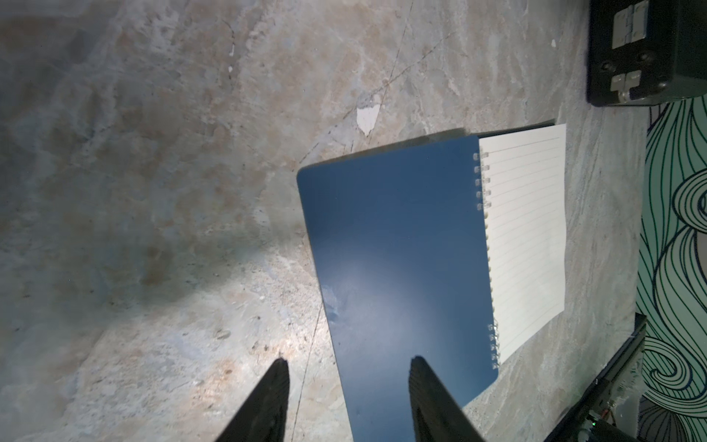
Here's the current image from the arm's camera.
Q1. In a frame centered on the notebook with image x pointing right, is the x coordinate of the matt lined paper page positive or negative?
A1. positive

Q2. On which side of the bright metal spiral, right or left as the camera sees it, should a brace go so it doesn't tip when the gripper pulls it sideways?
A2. left

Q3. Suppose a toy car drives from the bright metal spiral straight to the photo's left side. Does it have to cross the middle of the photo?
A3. yes

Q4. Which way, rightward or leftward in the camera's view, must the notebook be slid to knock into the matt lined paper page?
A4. rightward

